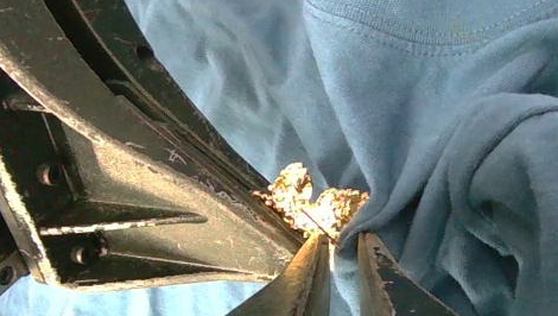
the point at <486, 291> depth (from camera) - 0.138 meters
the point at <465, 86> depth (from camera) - 0.142 meters
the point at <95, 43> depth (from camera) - 0.152 meters
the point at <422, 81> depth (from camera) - 0.150 meters
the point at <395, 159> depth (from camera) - 0.148 meters
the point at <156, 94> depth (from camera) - 0.158 meters
